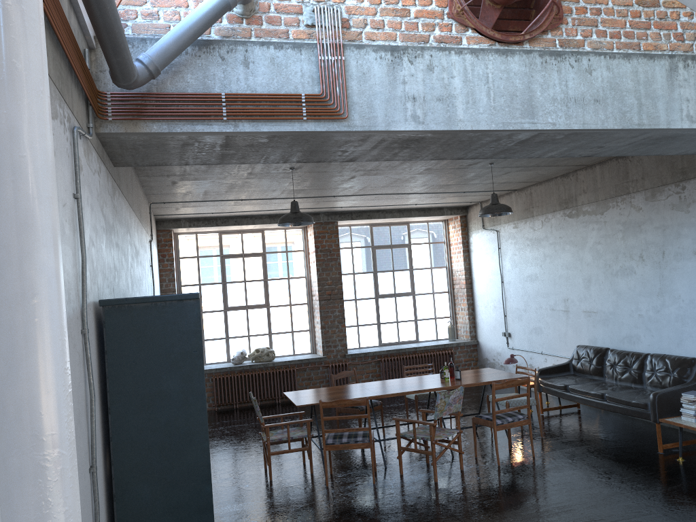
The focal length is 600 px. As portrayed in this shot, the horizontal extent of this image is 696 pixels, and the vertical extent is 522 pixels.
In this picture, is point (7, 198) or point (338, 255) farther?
point (338, 255)

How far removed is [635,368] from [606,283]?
155cm

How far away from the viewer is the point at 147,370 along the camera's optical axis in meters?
3.55

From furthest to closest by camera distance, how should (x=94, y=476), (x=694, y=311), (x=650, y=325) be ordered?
(x=650, y=325) → (x=694, y=311) → (x=94, y=476)

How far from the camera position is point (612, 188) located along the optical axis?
29.9 feet

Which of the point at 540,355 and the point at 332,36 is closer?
the point at 332,36

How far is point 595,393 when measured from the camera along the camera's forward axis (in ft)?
26.9

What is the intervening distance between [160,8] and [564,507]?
220 inches

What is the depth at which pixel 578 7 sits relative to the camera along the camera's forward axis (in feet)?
17.1

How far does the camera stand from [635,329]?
8.83 meters

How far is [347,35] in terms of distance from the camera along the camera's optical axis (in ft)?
15.3

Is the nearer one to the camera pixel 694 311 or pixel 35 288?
pixel 35 288

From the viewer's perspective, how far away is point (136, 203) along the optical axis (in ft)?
24.2

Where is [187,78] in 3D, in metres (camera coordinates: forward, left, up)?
(4.23, 1.12, 1.28)

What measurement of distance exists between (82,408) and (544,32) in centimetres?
453

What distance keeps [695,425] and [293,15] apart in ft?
19.5

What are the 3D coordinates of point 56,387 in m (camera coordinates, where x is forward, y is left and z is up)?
(1.23, 0.60, -0.26)

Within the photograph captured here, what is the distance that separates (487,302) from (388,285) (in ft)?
7.67

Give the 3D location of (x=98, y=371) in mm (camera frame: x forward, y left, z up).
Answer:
(3531, 1463, -647)

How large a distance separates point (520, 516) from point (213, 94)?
460cm

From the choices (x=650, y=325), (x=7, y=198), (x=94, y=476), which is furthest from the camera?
(x=650, y=325)

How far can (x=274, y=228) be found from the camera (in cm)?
1345

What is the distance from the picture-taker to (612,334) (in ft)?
30.5
